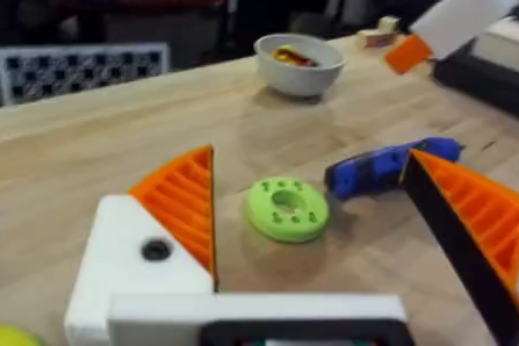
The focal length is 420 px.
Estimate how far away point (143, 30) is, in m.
3.478
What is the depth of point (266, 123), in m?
0.642
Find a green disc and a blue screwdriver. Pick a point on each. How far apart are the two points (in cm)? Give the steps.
Green disc: pixel (287, 213), depth ≈ 47.5 cm
Blue screwdriver: pixel (365, 173), depth ≈ 50.2 cm
Offset in the image plane ≈ 10.6 cm
Depth offset = 50.2 - 47.5 = 2.7 cm
Straight-line distance = sqrt(offset in the image plane^2 + depth offset^2) = sqrt(10.6^2 + 2.7^2) = 10.9 cm
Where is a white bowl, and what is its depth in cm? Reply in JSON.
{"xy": [297, 80], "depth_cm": 66.6}
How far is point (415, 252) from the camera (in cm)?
44.9
